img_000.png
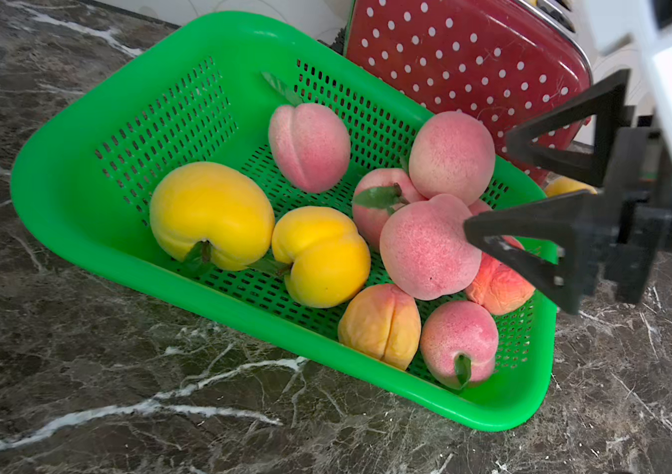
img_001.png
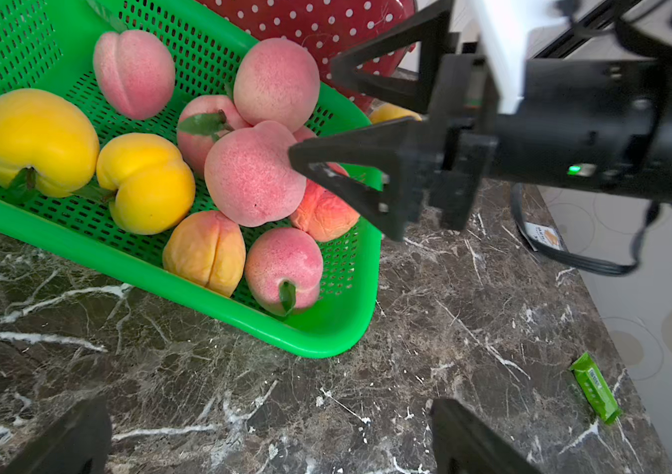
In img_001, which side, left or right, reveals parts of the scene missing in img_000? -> right
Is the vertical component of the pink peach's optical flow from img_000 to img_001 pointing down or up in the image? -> up
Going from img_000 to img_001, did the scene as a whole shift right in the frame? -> no
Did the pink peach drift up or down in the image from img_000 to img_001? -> up
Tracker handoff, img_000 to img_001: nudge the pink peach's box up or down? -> up
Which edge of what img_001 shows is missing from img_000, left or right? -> right
